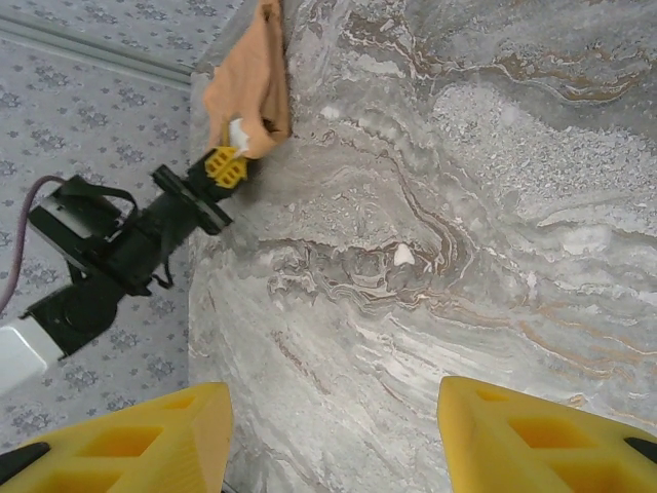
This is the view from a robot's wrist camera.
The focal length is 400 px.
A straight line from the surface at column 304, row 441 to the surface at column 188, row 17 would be sixty-eight centimetres long.
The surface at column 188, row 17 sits sixty-seven centimetres from the camera.
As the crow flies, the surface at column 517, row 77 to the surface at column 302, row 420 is thirty-seven centimetres.
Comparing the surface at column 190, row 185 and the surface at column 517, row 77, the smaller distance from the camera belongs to the surface at column 517, row 77.
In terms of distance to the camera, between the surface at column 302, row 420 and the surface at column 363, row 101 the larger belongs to the surface at column 302, row 420.
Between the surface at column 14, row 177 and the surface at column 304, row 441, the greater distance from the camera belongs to the surface at column 14, row 177.
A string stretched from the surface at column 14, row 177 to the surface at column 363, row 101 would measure sixty-one centimetres.
